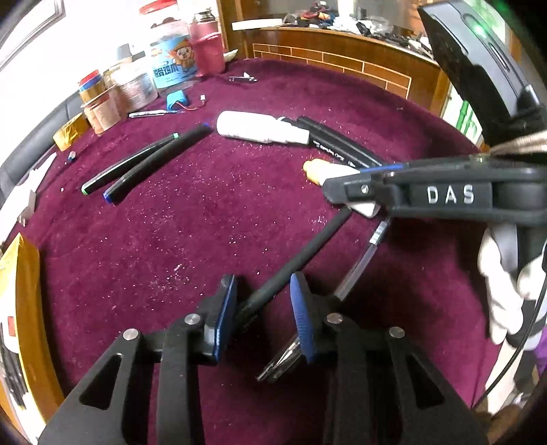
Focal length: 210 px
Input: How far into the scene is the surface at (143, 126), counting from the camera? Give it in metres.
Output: 0.283 m from the camera.
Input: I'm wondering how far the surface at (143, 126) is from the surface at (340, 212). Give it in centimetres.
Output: approx 32.8 cm
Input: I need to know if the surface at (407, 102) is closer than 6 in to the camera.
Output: No.
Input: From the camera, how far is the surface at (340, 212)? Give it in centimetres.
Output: Estimated at 15.1 cm.
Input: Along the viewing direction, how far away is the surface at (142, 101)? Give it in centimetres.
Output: About 33.1 cm.
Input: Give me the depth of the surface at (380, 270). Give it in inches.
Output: I'd say 4.9 in.
